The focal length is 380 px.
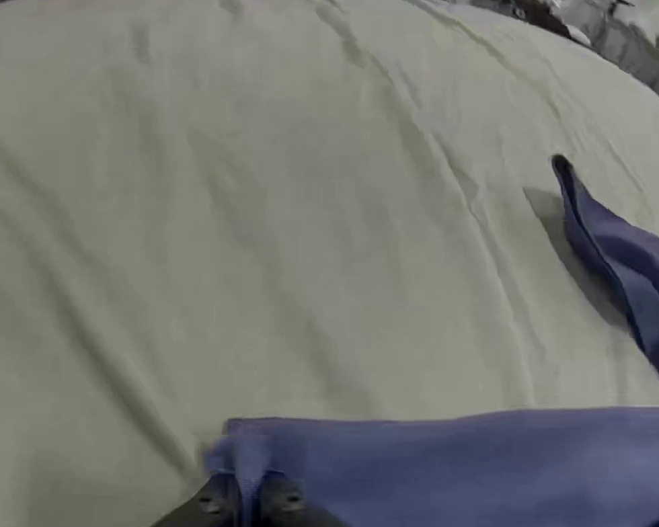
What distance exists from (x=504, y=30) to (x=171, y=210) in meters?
0.653

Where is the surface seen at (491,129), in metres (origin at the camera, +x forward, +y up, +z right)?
(0.267, 0.101, 0.124)

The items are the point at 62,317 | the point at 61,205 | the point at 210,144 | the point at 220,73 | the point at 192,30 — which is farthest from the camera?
the point at 192,30

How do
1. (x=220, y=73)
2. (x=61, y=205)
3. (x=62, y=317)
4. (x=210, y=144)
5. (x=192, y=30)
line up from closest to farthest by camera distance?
(x=62, y=317), (x=61, y=205), (x=210, y=144), (x=220, y=73), (x=192, y=30)

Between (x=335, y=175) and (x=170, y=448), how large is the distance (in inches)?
5.74

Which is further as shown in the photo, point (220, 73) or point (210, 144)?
point (220, 73)

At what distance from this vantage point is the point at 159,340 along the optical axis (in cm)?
12.0

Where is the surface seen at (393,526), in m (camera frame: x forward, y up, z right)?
(0.104, -0.083, 0.025)

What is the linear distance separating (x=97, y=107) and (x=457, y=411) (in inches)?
10.03

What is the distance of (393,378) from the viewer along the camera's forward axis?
13.3 centimetres

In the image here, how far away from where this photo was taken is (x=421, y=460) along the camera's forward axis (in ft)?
0.388

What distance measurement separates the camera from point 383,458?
0.114 m

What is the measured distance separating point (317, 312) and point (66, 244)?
108mm

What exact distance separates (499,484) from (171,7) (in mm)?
504

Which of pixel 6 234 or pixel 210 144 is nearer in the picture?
pixel 6 234

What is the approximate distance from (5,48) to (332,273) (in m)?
0.425

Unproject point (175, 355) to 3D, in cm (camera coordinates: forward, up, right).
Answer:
(11.8, -3.1, -5.1)

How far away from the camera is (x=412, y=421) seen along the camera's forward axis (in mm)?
125

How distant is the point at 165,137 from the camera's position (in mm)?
189

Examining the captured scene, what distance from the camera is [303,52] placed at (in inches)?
11.54

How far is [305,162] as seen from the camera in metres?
0.194

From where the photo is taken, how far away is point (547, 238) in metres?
0.203

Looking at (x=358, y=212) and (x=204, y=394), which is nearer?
(x=204, y=394)
